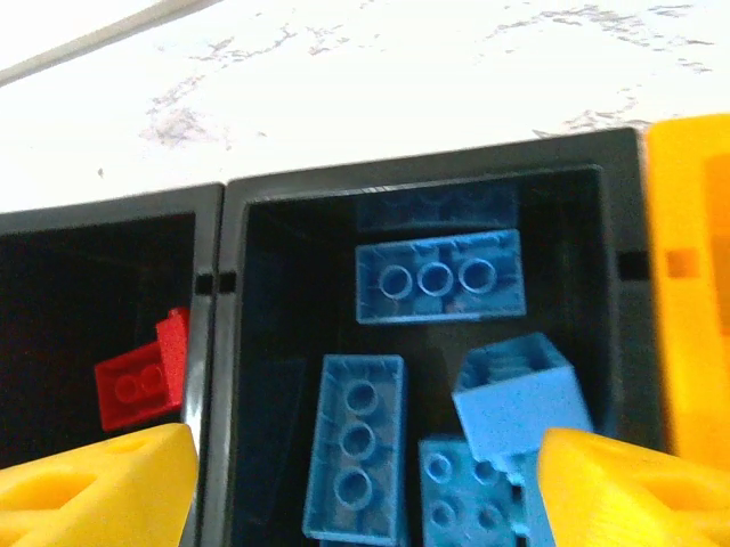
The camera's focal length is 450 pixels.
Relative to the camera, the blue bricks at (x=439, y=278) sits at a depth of 175 mm.
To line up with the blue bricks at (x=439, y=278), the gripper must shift right.
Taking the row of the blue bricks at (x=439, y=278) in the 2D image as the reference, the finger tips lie below it.
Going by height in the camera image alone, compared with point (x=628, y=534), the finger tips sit higher.
